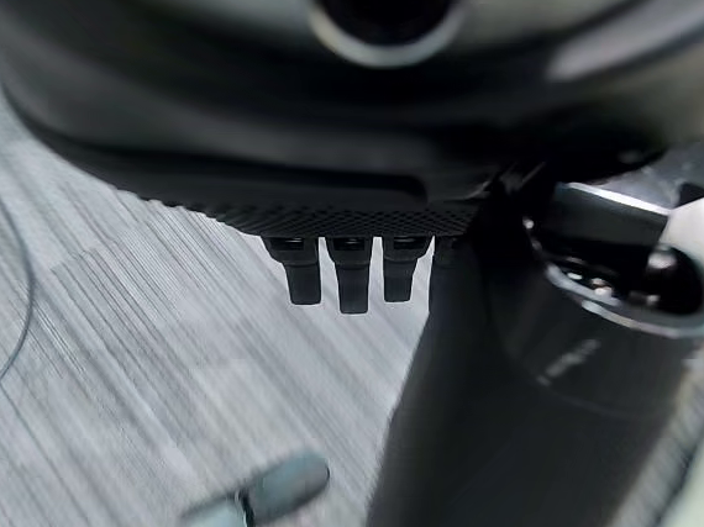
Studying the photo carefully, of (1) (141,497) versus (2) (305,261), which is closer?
(2) (305,261)

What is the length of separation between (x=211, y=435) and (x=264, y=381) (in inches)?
4.37

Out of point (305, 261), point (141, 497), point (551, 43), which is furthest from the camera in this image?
point (141, 497)

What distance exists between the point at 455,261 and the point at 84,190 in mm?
863

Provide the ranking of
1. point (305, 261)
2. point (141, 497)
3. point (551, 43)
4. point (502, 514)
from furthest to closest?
point (141, 497) → point (305, 261) → point (502, 514) → point (551, 43)

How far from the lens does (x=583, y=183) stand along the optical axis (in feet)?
0.160

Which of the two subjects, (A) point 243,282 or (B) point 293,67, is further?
(A) point 243,282

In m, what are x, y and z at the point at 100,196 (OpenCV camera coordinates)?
(-0.464, -0.123, 0.742)

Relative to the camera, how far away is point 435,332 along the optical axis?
68 millimetres

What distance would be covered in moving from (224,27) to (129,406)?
2.364 feet

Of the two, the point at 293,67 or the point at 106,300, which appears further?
the point at 106,300

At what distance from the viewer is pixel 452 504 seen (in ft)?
0.223

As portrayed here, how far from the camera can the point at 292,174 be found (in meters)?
0.066

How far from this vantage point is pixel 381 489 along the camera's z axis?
82mm

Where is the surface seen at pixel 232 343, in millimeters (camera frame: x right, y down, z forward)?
(-205, 139, 663)

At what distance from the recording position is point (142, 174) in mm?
68

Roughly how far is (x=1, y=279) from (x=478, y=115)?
2.887 feet

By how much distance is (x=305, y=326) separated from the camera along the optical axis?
67.6 cm

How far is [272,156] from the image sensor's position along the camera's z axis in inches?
2.49

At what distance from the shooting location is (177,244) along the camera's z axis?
28.19 inches

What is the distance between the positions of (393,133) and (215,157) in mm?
30

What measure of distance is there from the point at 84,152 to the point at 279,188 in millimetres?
31

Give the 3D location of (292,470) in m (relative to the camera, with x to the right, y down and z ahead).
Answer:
(-0.095, 0.331, 0.597)
